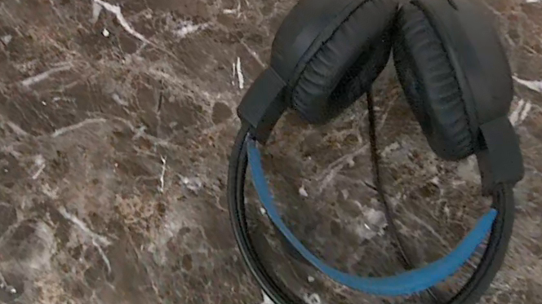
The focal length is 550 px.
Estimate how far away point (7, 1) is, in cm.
47.5
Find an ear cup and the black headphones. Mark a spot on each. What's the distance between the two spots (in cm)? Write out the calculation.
Ear cup: at (428, 79), depth ≈ 33.0 cm
Black headphones: at (352, 21), depth ≈ 33.4 cm
Difference across the image ≈ 5.6 cm
Depth difference = 33.4 - 33.0 = 0.4 cm
Total distance = √(difference across the image² + depth difference²) = √(5.6² + 0.4²) = 5.6 cm
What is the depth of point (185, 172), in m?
0.404
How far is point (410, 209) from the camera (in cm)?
38.5
